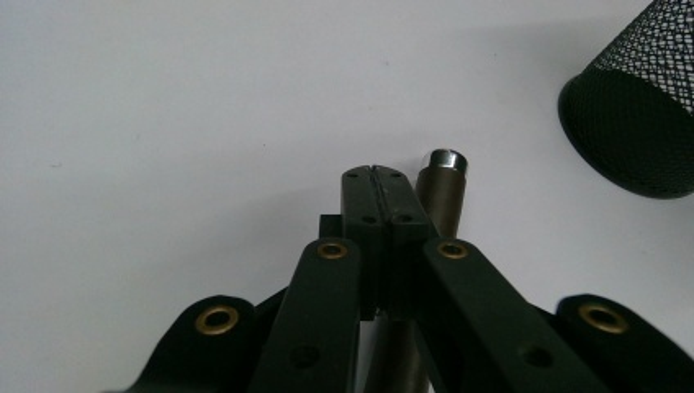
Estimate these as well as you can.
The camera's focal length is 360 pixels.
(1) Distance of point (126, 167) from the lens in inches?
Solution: 5.3 in
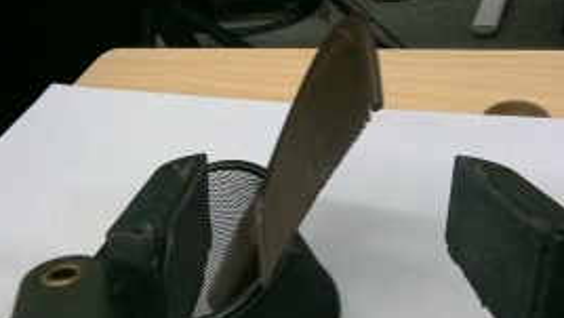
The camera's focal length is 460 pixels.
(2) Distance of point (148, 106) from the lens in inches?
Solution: 19.1 in
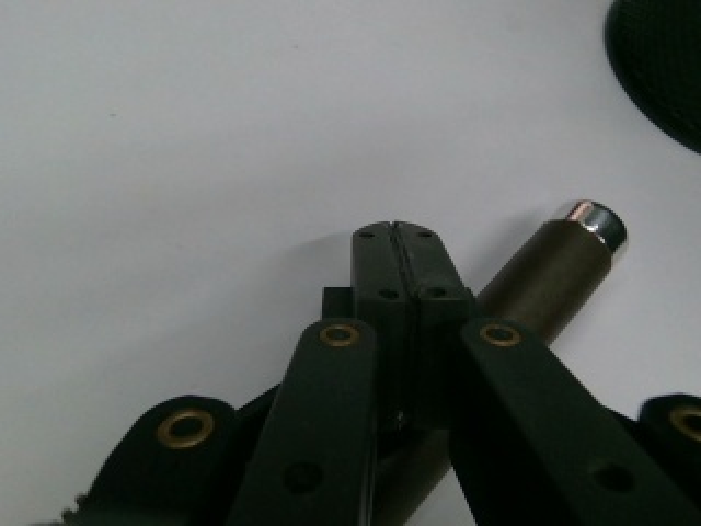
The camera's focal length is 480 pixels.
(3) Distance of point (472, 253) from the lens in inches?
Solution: 4.8 in
